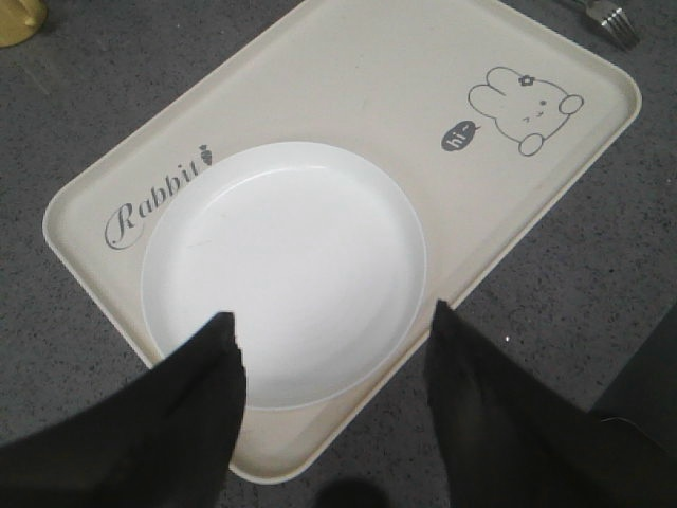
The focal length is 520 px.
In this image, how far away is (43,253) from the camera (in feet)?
1.234

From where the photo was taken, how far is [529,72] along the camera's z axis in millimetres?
401

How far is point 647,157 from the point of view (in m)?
0.362

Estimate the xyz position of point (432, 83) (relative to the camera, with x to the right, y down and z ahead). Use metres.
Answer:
(0.072, -0.115, 0.406)

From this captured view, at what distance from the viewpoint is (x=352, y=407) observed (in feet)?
0.996

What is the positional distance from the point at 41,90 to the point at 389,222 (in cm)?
32.5

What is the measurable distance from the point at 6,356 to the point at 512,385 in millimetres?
363

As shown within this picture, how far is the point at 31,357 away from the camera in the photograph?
34.2 cm

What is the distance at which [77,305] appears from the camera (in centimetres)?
35.6

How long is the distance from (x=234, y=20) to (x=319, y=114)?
135 millimetres

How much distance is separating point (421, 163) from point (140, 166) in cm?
21.2

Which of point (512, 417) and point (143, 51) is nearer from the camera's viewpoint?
point (512, 417)

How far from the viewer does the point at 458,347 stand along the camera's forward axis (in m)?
0.100

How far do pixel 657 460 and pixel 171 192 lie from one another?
1.191 feet

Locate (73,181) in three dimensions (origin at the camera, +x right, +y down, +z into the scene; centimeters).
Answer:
(-19.4, -3.6, 38.2)

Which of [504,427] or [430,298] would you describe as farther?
[430,298]

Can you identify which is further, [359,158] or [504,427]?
[359,158]

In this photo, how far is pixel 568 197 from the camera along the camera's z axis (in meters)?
0.355

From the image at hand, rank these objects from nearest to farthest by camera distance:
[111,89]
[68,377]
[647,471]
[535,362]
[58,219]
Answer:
1. [647,471]
2. [535,362]
3. [68,377]
4. [58,219]
5. [111,89]

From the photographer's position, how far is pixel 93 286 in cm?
35.2

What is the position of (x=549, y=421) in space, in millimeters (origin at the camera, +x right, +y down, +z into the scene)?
(30, 27, 75)

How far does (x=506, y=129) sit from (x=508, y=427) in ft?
1.090

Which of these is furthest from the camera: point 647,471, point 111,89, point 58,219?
point 111,89
